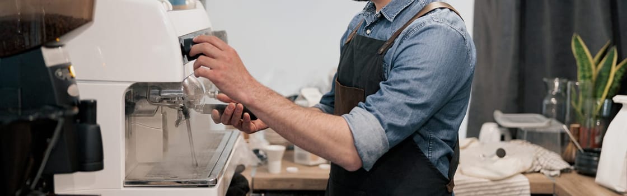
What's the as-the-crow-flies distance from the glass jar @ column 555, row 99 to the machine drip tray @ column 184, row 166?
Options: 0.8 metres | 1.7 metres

1.7 metres

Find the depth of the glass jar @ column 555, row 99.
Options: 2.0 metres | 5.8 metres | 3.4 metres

3.4 metres

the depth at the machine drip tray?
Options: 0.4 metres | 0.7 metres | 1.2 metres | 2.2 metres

2.2 metres

